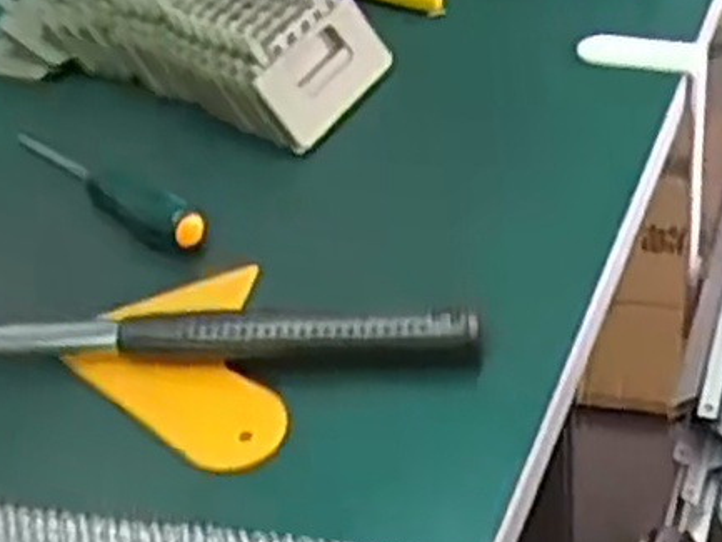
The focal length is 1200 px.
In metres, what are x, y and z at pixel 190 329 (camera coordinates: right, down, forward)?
(-0.063, 0.022, 0.455)

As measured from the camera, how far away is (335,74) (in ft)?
1.915

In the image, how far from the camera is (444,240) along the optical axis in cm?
63.8

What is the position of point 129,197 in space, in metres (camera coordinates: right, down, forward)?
(-0.099, -0.032, 0.524)

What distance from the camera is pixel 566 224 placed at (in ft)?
2.031

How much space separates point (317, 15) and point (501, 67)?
3.87 inches

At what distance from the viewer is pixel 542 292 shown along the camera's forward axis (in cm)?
64.2

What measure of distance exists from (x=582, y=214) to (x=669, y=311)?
789mm

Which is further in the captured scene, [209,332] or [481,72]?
[481,72]

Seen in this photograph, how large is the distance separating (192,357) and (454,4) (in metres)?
0.284

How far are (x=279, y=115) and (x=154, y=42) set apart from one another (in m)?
0.082

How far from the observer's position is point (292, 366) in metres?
0.451

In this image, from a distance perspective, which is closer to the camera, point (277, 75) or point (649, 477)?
point (277, 75)

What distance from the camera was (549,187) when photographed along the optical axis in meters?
0.612

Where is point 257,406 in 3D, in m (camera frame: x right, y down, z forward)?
(-0.037, 0.048, 0.437)

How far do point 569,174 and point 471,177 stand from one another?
0.051 metres

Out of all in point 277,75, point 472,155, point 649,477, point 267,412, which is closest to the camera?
point 267,412

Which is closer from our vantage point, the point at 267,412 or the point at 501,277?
the point at 267,412

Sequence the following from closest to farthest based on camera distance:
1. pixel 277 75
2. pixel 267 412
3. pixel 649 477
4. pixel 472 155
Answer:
1. pixel 267 412
2. pixel 277 75
3. pixel 472 155
4. pixel 649 477

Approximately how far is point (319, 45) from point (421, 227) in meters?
0.114

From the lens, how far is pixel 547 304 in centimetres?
64.4

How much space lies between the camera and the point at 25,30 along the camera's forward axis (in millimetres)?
628

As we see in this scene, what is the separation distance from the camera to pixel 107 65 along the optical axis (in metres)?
0.618
